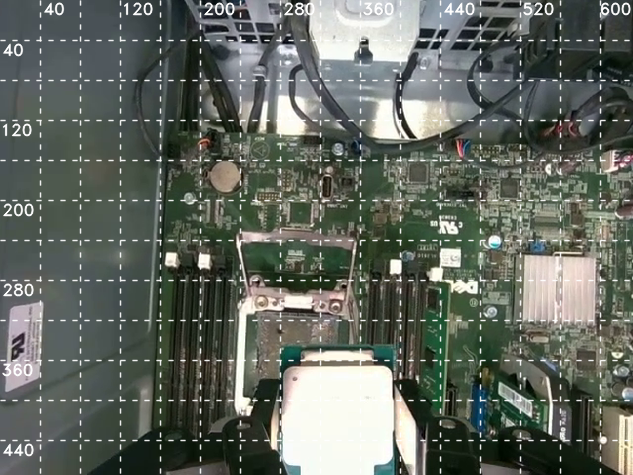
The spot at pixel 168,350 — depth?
It's about 25 cm away.

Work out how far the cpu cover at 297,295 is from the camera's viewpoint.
Maybe 24 cm.

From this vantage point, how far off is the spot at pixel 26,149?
That's 14 cm.

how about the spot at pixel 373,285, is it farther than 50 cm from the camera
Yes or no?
No.

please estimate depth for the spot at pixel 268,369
It's about 24 cm away.

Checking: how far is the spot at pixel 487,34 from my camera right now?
The spot at pixel 487,34 sits about 24 cm away.

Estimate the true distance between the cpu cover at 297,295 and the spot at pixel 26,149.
Around 16 cm, point to point.

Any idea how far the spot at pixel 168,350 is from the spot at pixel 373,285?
approx 14 cm

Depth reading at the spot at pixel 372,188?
Close to 25 cm.

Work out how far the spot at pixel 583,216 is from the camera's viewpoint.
Close to 24 cm.

